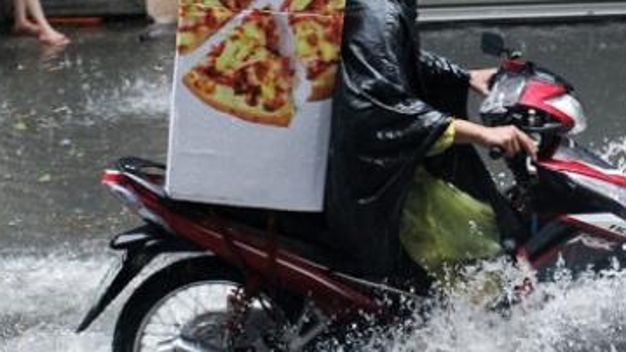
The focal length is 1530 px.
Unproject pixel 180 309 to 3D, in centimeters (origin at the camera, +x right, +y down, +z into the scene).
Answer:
(-45, 45, 516)

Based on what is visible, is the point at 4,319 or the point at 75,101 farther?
the point at 75,101

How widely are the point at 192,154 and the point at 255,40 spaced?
41cm

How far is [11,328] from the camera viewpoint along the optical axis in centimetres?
614

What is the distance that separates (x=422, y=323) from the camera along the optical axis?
17.0 feet

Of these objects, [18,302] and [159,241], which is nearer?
[159,241]

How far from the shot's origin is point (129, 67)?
11.1 metres

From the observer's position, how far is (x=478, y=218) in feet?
17.1

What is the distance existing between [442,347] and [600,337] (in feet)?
2.68

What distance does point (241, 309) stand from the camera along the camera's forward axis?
512 cm

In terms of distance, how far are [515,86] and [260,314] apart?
1.16 metres

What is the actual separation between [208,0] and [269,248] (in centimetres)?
85

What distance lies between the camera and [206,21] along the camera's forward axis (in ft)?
15.4

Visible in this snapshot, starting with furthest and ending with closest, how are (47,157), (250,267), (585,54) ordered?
(585,54) > (47,157) > (250,267)

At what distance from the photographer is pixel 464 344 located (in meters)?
5.29

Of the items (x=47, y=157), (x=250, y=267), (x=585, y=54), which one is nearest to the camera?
(x=250, y=267)

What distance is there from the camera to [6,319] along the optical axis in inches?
246

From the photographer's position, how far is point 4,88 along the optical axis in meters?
10.7

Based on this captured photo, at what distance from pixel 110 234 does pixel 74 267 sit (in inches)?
19.8

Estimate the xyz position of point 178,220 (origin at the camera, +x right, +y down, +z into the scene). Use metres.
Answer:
(-0.43, 0.14, 4.95)

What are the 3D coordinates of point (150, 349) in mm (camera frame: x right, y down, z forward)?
(-551, 590, 5208)

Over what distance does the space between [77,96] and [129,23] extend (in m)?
2.42

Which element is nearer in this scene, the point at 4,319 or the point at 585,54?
the point at 4,319
